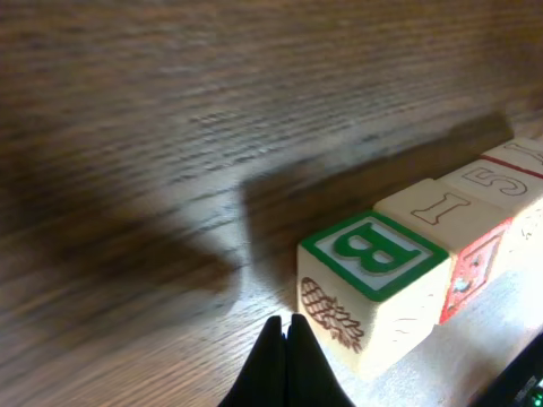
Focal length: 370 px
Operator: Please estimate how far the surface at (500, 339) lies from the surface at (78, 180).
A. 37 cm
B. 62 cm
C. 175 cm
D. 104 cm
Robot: A
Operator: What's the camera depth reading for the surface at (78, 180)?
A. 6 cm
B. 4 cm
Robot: A
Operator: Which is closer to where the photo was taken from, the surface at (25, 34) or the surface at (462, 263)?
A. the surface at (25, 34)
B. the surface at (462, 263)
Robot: A
